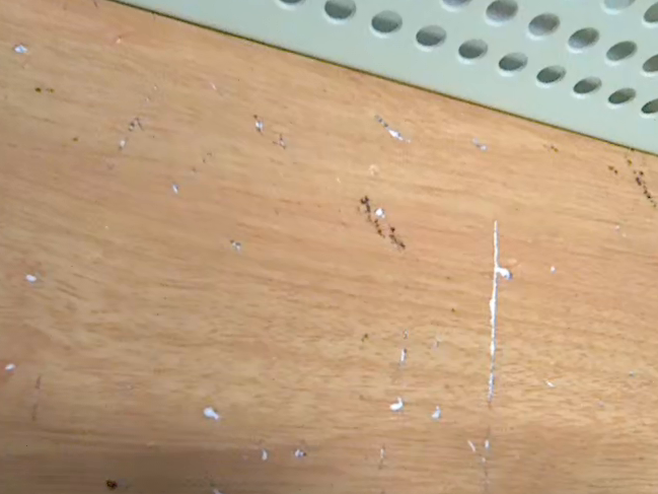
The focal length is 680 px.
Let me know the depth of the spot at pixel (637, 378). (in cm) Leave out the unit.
21.9
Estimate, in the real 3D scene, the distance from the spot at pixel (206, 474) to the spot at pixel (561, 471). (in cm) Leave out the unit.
10.3
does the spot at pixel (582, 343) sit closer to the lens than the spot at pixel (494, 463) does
No.
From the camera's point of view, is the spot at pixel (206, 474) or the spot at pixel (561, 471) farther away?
spot at pixel (561, 471)
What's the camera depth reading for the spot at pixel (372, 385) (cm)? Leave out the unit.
18.1
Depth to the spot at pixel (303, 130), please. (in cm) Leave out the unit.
21.4
